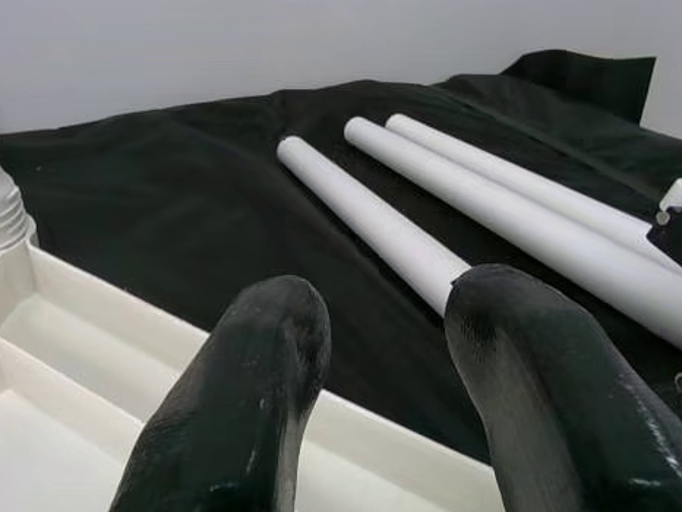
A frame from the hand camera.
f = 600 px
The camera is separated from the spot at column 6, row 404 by 10.3 inches.
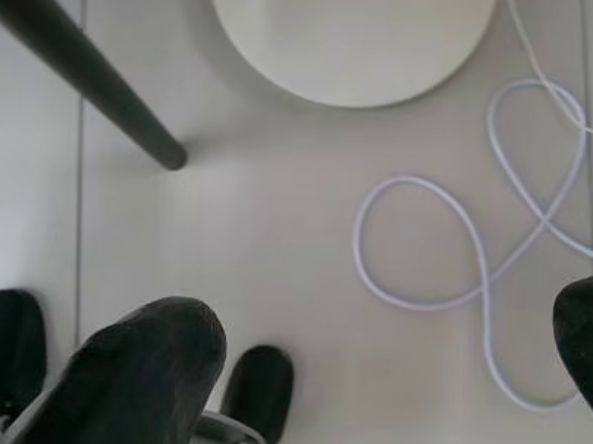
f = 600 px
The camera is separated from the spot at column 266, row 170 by 26.6 inches.
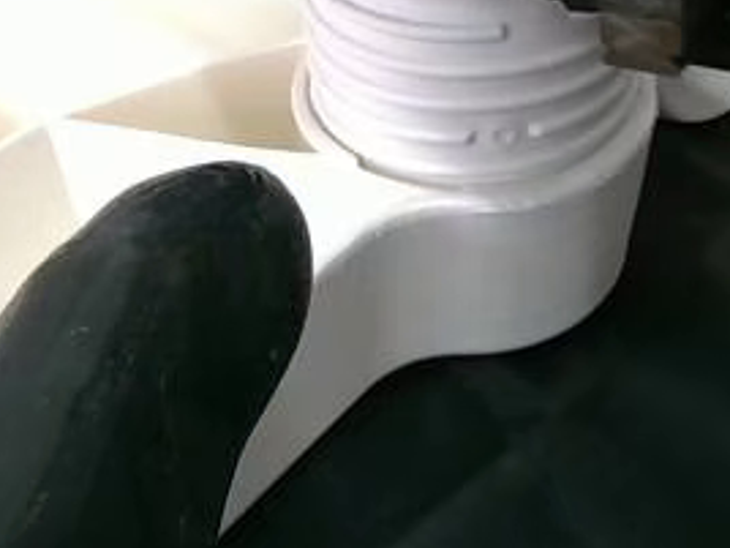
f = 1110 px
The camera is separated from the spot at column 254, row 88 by 7.0 inches.
